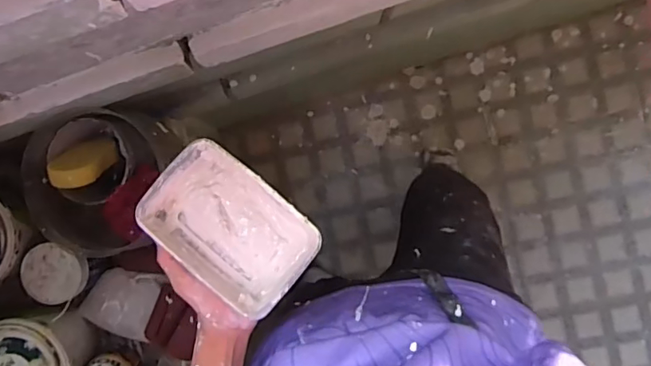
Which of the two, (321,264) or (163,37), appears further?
(321,264)

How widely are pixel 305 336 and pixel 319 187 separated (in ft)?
3.294

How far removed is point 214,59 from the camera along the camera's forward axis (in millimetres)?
781

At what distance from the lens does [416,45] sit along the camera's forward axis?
153.6 centimetres

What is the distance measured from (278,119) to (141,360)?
0.813m

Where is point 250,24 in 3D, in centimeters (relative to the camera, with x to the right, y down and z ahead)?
(-11.1, -22.9, 75.3)

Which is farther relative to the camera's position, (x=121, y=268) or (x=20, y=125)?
(x=121, y=268)

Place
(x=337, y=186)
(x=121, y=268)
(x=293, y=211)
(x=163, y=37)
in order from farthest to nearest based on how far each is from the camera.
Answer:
(x=337, y=186), (x=121, y=268), (x=163, y=37), (x=293, y=211)

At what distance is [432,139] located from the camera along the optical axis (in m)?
1.533

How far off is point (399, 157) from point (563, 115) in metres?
0.452

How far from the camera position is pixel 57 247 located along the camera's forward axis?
82.4 centimetres

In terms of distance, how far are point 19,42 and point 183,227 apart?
0.257 metres

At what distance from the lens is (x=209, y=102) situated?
1.048 m

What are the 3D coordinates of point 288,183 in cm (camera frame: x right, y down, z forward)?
(-11.1, 0.1, 150.9)

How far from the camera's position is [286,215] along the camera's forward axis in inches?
20.67

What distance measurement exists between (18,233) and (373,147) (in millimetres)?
980

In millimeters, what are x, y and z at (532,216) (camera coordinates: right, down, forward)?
(571, 96, 1546)

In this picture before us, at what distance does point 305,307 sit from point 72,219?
50.5 cm

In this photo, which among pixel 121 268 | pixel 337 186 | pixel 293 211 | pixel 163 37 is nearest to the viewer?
pixel 293 211

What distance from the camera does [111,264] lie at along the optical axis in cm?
92.6

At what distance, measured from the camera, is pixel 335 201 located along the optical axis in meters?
1.526

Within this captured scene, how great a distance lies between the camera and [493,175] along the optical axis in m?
1.525
